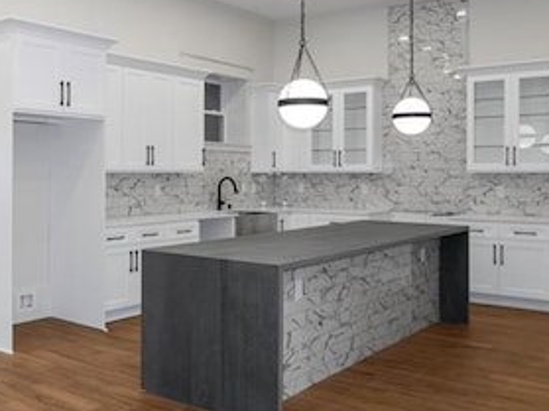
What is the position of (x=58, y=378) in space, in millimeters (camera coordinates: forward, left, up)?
(4270, 1409, -1123)

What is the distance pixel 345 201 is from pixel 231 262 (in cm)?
492

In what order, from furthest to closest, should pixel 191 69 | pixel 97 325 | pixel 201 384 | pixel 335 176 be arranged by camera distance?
pixel 335 176, pixel 191 69, pixel 97 325, pixel 201 384

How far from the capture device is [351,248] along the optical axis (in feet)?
13.9

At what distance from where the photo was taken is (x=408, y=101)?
5.58 m

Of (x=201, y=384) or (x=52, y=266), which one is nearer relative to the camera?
(x=201, y=384)

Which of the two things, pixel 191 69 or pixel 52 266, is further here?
pixel 191 69

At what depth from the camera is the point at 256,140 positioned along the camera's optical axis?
845 cm

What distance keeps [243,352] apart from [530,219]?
434cm

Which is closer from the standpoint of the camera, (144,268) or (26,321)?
(144,268)

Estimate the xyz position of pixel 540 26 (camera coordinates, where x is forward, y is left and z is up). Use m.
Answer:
(7.33, -2.69, 1.86)

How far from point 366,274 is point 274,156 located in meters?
3.64

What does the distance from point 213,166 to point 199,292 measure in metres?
4.32

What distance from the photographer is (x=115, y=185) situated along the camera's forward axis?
6.68 m

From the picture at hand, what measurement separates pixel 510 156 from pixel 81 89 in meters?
4.31

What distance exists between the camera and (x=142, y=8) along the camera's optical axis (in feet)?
22.6

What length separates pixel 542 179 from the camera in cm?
734

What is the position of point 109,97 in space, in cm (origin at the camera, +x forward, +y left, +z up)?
(616, 157, 102)

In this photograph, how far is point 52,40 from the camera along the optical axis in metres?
5.04

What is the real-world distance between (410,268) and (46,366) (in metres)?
3.01

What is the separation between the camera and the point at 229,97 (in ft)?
27.6

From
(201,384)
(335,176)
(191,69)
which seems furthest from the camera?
(335,176)

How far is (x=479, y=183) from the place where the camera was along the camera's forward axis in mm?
7666
